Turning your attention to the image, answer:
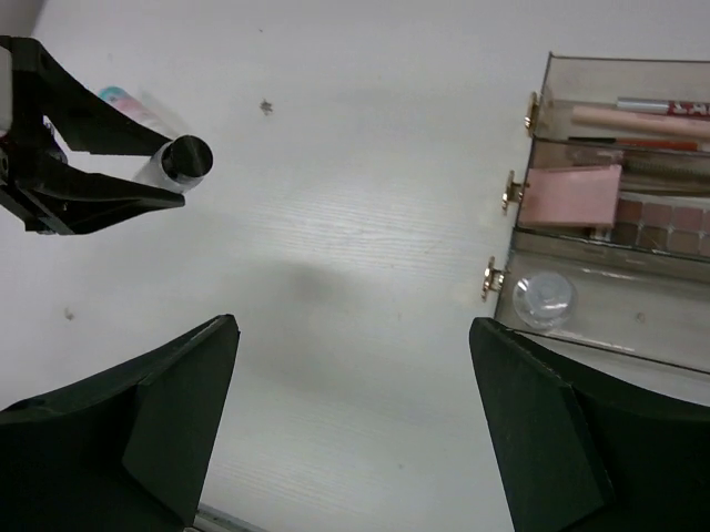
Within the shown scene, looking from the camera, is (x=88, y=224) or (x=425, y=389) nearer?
(x=88, y=224)

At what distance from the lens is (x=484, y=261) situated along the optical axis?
1.327ft

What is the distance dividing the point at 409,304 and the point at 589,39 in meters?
0.316

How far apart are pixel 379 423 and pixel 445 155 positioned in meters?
0.268

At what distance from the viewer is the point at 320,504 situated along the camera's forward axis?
1.297 ft

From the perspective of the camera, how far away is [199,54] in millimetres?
585

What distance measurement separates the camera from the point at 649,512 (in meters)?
0.062

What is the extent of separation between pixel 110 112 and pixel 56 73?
0.133ft

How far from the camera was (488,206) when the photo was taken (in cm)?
41.6

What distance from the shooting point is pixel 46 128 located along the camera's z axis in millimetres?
263

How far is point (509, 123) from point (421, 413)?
291 millimetres

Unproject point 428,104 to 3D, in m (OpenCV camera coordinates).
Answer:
(0.082, -0.169, 0.461)

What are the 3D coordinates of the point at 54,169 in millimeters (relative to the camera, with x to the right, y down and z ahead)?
(-167, -54, 243)

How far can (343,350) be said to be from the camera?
0.424m

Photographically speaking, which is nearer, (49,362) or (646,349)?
(646,349)

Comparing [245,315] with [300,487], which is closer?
[300,487]

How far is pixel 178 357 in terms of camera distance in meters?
0.104

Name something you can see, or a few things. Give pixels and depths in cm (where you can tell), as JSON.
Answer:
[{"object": "teal cap", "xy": [112, 93], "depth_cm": 55.7}, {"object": "small clear compact", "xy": [545, 297]}, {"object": "brown palette", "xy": [667, 224], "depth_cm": 34.5}, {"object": "clear acrylic box", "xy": [521, 266]}, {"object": "pink square", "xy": [572, 195], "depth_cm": 36.5}]
